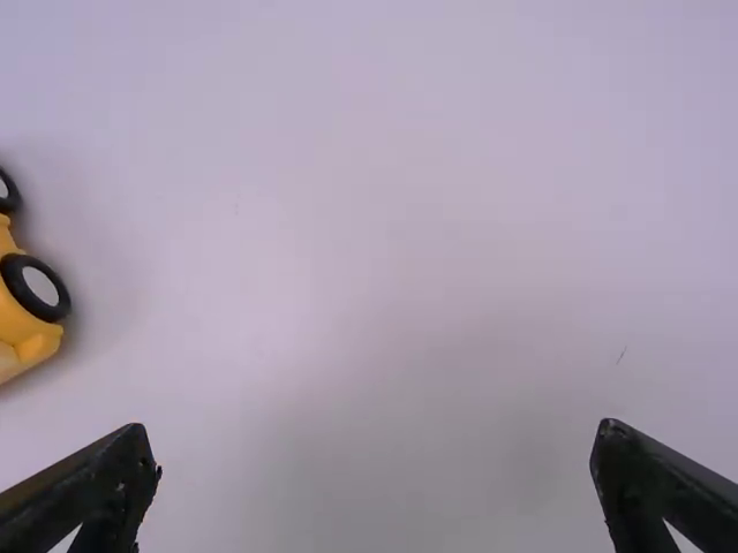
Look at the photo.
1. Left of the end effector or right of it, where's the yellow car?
I'd say left.
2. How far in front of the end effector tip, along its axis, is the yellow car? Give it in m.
0.063 meters from the fingertips.
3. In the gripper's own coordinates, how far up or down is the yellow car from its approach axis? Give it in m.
Looks like 0.002 meters up.
